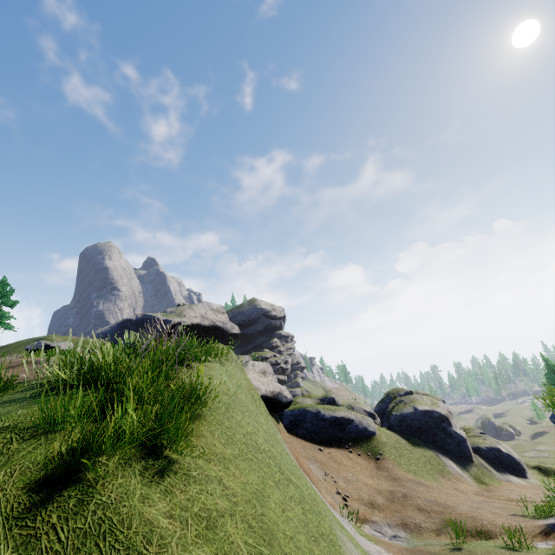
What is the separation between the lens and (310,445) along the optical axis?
59.5ft

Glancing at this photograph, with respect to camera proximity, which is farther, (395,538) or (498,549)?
(395,538)

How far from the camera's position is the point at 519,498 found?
52.2 ft

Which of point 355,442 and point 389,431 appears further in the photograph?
point 389,431

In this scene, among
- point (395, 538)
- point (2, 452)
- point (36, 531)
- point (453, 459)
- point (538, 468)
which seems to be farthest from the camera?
point (538, 468)

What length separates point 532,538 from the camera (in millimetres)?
9227

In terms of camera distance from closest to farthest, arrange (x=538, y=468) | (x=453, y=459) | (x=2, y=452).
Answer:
(x=2, y=452) → (x=453, y=459) → (x=538, y=468)

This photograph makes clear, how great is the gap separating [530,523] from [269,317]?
202ft

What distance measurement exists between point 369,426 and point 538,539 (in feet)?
36.7

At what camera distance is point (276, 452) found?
6.65 meters

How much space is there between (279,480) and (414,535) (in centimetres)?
998

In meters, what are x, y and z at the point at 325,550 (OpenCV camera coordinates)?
(0.78, 4.42, 4.50)

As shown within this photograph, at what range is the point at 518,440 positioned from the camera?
7025 centimetres

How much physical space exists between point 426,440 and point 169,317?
139 feet

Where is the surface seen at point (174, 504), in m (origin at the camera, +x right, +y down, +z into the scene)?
(-1.15, 2.53, 3.10)

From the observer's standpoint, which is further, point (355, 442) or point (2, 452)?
point (355, 442)

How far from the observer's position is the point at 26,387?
5.52m

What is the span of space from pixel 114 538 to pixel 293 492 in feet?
12.7

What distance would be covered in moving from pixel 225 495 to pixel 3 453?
2527mm

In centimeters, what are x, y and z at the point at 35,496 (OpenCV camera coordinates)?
(-228, 207, 262)

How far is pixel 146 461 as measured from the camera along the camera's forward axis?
3422 millimetres

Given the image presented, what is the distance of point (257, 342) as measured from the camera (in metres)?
70.6

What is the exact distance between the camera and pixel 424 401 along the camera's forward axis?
75.0ft
